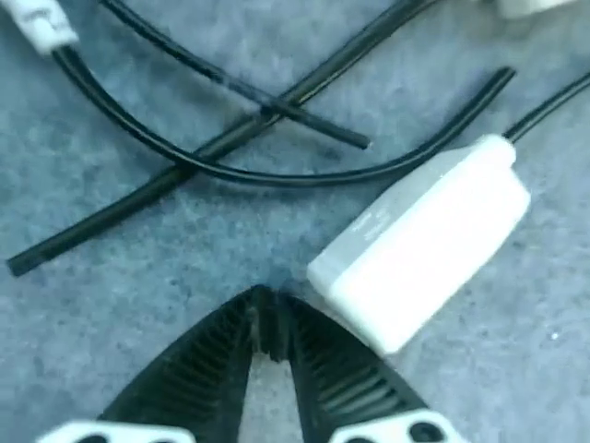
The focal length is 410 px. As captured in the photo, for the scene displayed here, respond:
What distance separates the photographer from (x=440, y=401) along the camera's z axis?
0.405 feet

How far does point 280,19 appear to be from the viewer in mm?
103

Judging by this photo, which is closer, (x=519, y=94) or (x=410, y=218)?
(x=410, y=218)

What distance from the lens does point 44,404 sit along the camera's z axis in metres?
0.113

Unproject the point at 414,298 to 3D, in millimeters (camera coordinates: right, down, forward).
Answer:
(21, 15, 80)

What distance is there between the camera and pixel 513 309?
0.398 feet

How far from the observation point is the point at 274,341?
0.109 metres

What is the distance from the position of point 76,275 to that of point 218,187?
0.043 meters

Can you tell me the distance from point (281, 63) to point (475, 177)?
0.179ft

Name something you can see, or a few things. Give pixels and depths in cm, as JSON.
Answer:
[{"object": "white block", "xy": [424, 244], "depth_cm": 8.2}]

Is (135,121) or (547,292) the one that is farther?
(547,292)

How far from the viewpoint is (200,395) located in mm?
83

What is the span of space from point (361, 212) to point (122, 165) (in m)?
0.063

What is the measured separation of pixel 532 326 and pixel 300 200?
0.078 metres

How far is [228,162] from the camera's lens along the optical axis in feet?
0.354

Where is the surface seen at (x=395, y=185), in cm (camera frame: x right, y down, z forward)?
(2.4, -1.0, 10.8)

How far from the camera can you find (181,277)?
11.1cm
